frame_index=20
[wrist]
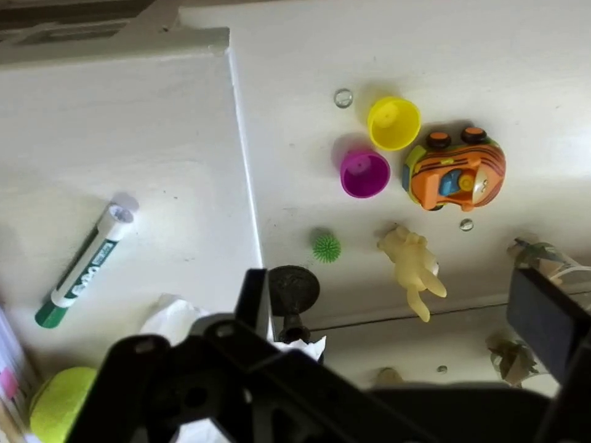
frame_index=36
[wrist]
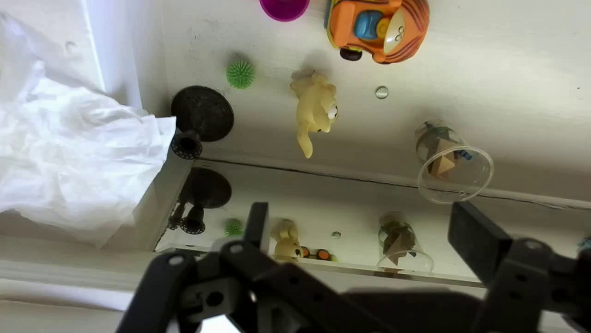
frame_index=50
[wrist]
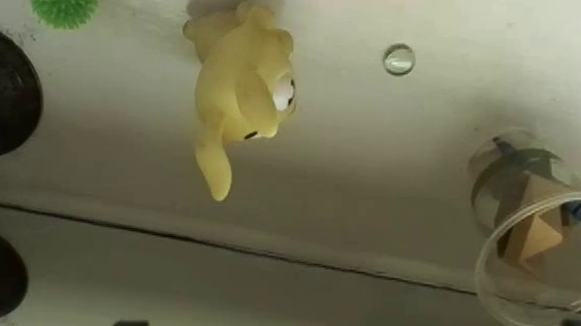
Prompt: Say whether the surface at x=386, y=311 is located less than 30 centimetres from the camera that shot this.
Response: No.

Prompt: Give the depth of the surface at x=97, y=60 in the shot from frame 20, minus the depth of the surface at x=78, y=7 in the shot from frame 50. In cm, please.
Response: -15.2

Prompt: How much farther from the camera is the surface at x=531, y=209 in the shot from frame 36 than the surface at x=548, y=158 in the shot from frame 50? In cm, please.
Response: 14.5

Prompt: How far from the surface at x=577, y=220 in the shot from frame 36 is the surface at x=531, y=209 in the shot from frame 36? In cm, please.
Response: 9.8

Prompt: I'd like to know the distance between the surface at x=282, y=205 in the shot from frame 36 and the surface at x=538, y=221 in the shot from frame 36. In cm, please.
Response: 48.3

